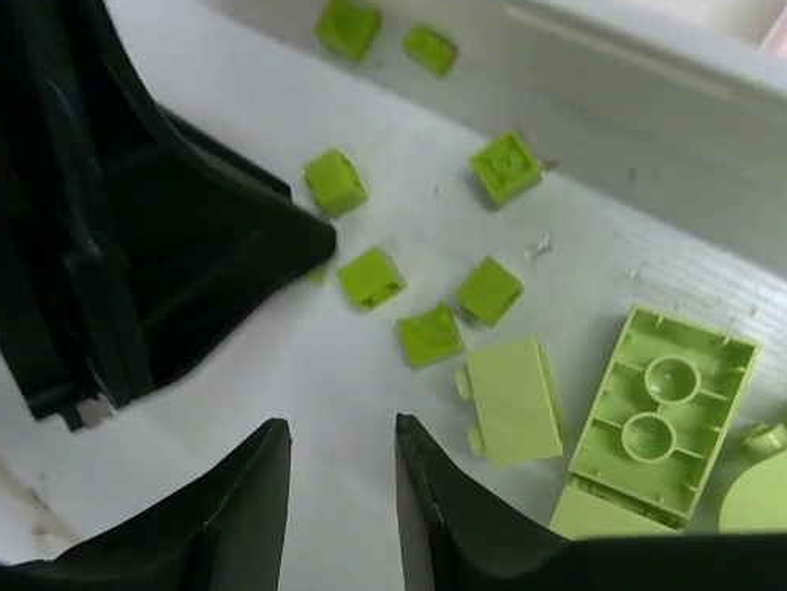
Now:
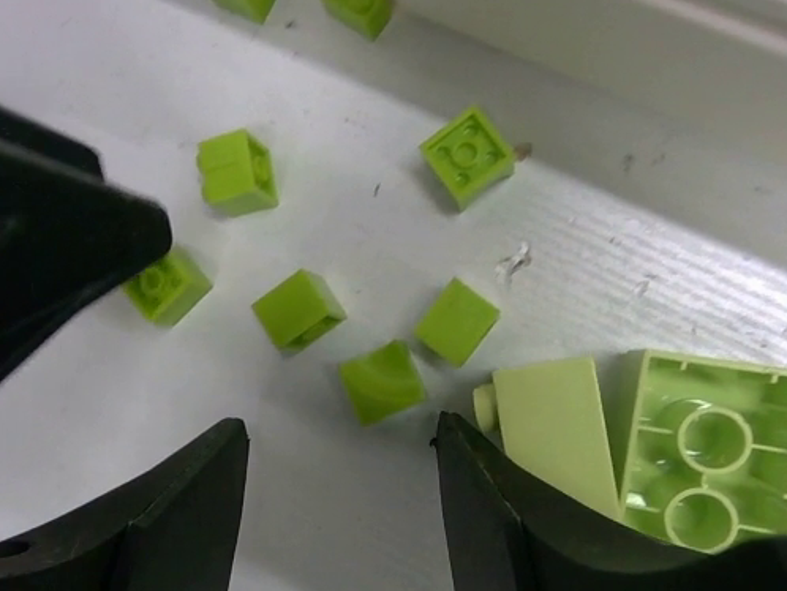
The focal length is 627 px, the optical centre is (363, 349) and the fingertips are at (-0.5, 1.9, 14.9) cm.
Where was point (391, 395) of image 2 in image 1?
[435, 347]
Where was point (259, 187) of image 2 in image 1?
[350, 187]
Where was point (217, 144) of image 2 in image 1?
[321, 155]
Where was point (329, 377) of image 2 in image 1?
[390, 331]
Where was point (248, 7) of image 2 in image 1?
[349, 51]
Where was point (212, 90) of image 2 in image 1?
[319, 114]
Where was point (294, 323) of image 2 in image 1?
[366, 287]
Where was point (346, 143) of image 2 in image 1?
[416, 155]
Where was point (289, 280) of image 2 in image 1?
[365, 255]
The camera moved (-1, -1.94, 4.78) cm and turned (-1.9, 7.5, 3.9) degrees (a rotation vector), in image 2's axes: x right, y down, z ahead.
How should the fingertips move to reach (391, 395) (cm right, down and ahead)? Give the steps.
Match in image 1: (435, 347)
Lens distortion: small
With the camera's turn undone = (435, 347) rotated by (1.9, -7.5, -3.9) degrees = (352, 324)
Parallax in y = 324 - 395 = -71 px
Pixels from centre = 324 - 349 = -25 px
Depth = (focal length * move down - pixels from centre * move ahead) / parallax = (627 * (-1.94) - (-25) * 4.78) / (-71) = (-1216.38 - (-119.5)) / (-71) = -1096.88 / (-71) = 15.4 cm
Right of the camera = (x - centre x) * depth / focal length = (391 - 363) * 15.4 / 627 = 0.7 cm
Down from the camera = (y - centre y) * depth / focal length = (395 - 349) * 15.4 / 627 = 1.1 cm
From the fingertips = (right, down, depth) - fingertips = (0.7, 1.1, 15.4) - (-0.5, 1.9, 14.9) = (1.2, -0.8, 0.5) cm
Between the fingers? maybe
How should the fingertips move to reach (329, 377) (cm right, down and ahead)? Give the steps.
Match in image 1: (390, 331)
Lens distortion: small
With the camera's turn undone = (390, 331) rotated by (1.9, -7.5, -3.9) degrees = (306, 311)
Parallax in y = 311 - 377 = -66 px
Pixels from centre = 311 - 349 = -38 px
Depth = (focal length * move down - pixels from centre * move ahead) / parallax = (627 * (-1.94) - (-38) * 4.78) / (-66) = (-1216.38 - (-181.64)) / (-66) = -1034.74 / (-66) = 15.7 cm
Right of the camera = (x - centre x) * depth / focal length = (329 - 363) * 15.7 / 627 = -0.9 cm
Down from the camera = (y - centre y) * depth / focal length = (377 - 349) * 15.7 / 627 = 0.7 cm
From the fingertips = (right, down, depth) - fingertips = (-0.9, 0.7, 15.7) - (-0.5, 1.9, 14.9) = (-0.4, -1.2, 0.8) cm
Between the fingers? maybe
